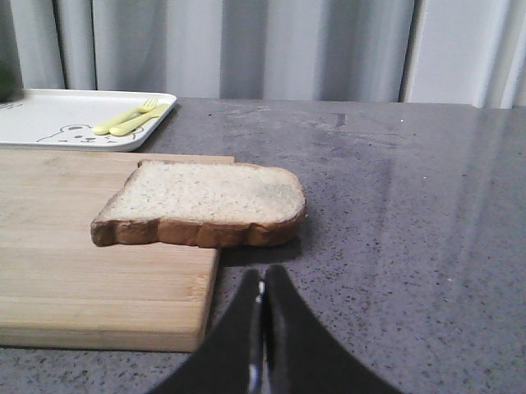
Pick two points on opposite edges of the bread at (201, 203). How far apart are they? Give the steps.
Actual size ~ 13.7 cm
Edge pixels: (107, 202), (305, 205)
Apparent size = sqrt((305 - 107)**2 + (205 - 202)**2) = 198 px
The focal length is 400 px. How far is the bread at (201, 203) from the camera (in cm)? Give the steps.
Depth = focal length * actual size / apparent size = 400 * 13.7 / 198 = 27.7 cm
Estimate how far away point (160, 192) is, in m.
0.296
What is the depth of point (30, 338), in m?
0.202
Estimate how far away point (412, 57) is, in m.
0.701
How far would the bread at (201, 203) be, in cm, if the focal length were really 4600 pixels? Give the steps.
Depth = focal length * actual size / apparent size = 4600 * 13.7 / 198 = 318.3 cm
